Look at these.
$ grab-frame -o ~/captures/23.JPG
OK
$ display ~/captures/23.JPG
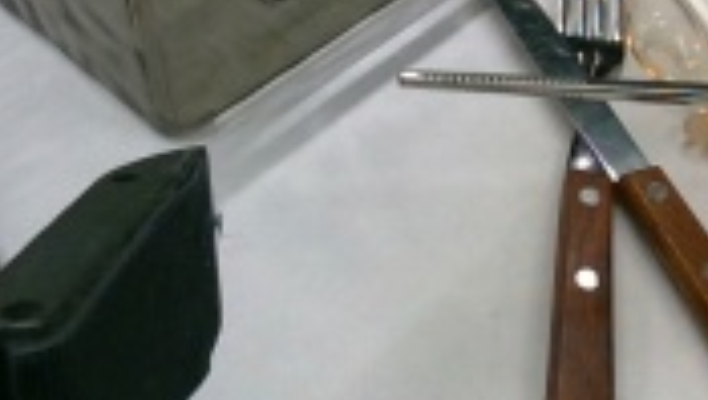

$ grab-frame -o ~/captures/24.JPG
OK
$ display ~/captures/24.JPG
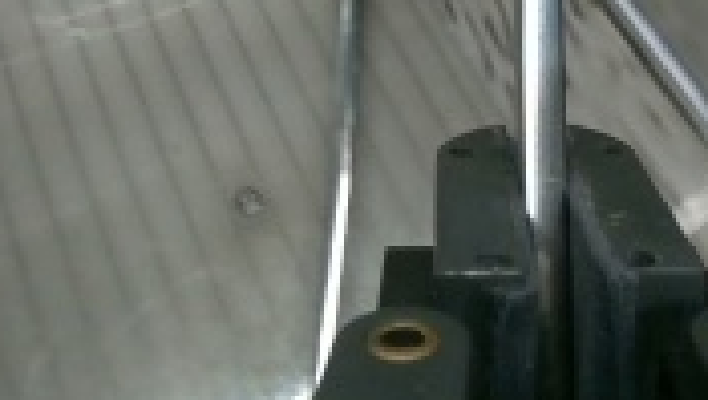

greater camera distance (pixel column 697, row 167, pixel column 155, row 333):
pixel column 155, row 333
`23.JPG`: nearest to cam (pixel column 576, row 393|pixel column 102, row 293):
pixel column 102, row 293
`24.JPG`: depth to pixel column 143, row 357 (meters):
0.217
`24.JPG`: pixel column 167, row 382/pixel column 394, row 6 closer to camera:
pixel column 167, row 382
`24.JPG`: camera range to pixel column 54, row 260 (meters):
0.229
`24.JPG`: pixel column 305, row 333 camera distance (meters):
0.217
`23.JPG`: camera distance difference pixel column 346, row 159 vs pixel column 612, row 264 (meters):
0.034
